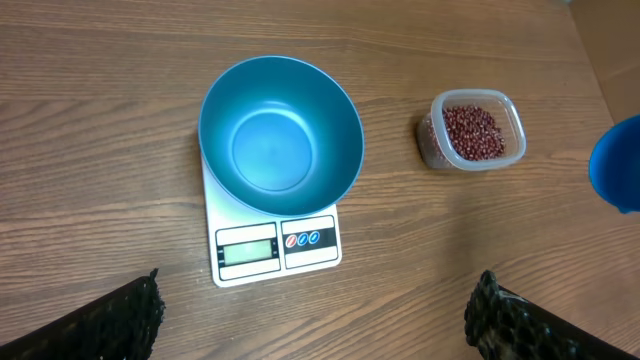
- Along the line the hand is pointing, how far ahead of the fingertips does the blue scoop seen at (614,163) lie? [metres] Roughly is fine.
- 0.19 metres
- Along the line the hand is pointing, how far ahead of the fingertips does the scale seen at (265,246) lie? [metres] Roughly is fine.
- 0.23 metres
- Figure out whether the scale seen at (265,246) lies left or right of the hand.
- Left
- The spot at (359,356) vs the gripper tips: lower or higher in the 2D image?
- Lower
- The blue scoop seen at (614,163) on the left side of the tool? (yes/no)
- No
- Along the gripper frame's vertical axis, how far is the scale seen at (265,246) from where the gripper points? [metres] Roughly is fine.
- Down: 0.16 metres
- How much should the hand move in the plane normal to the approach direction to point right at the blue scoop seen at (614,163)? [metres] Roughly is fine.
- Right: 0.26 metres, then down: 0.04 metres
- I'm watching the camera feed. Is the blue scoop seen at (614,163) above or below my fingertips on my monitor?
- Above
